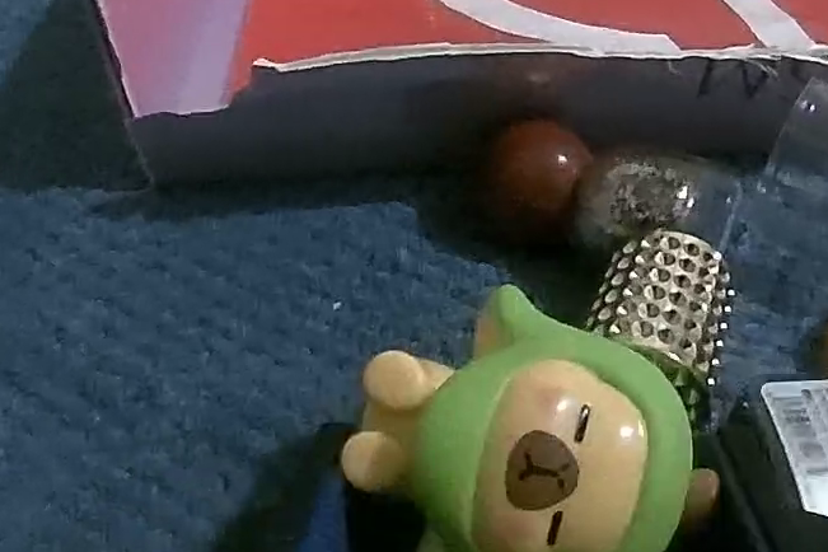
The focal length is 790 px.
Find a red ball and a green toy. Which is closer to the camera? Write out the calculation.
Red ball: at (533, 171), depth ≈ 15.6 cm
Green toy: at (547, 463), depth ≈ 9.4 cm
Comparison: 9.4 < 15.6
Closer: green toy
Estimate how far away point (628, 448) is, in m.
0.096
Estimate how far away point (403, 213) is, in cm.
17.2
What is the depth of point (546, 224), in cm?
16.0
